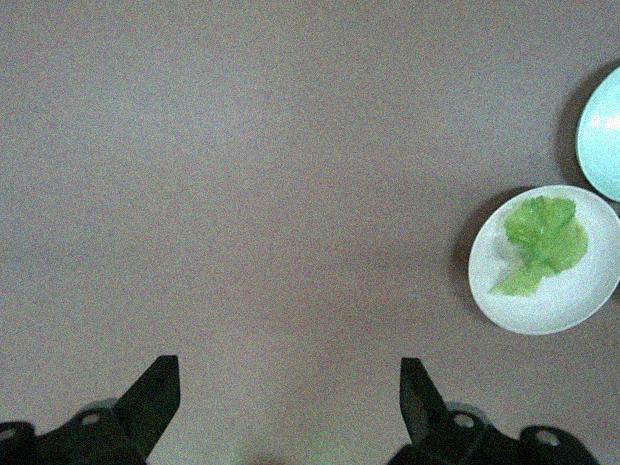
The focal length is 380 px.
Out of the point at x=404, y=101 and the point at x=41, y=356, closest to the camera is the point at x=404, y=101.
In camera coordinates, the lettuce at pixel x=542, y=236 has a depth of 53.7cm.
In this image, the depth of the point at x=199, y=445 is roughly 64.4cm.
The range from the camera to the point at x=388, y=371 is 61.1cm.
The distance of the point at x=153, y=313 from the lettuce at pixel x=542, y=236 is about 59.7cm.
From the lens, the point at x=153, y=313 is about 58.9cm away.
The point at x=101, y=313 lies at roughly 58.9cm from the camera.
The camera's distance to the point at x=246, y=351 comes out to 60.3cm.
